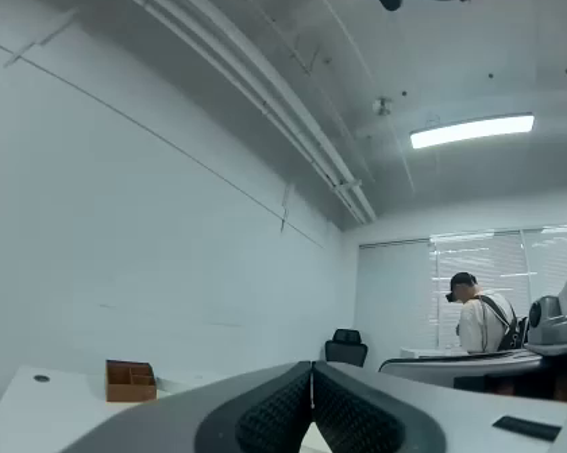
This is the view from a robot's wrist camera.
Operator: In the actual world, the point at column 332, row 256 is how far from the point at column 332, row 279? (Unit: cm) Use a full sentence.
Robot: The real-world distance between the point at column 332, row 256 and the point at column 332, row 279 is approximately 33 centimetres.
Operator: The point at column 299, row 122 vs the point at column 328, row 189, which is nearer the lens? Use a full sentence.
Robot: For the point at column 299, row 122 versus the point at column 328, row 189, closer to the camera is the point at column 299, row 122.
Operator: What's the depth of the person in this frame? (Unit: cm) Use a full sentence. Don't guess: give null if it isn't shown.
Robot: Looking through the camera, the person is about 81 centimetres away.
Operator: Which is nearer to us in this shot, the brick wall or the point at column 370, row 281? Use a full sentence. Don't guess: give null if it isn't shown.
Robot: null
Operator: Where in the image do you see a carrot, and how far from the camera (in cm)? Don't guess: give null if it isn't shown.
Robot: null
